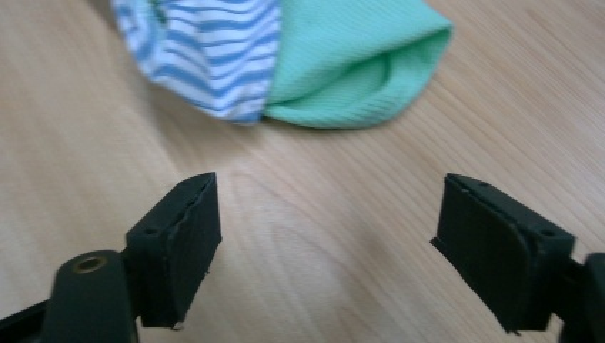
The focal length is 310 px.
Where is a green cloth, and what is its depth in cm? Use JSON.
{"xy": [361, 47], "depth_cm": 14.0}
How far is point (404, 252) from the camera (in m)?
0.127
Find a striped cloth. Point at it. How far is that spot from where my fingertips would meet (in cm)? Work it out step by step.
Where the fingertips would meet: at (326, 195), depth ≈ 11.2 cm
Striped cloth: at (203, 43), depth ≈ 12.3 cm
Forward = object depth - fingertip depth = 12.3 - 11.2 = 1.1 cm
Right of the fingertips ≈ -4.8 cm
Down from the fingertips ≈ -5.9 cm
Straight-line distance = √(forward² + right² + down²) = √(1.1² + (-4.8)² + (-5.9)²) = 7.7 cm
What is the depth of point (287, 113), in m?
0.137
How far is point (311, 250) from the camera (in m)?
0.122
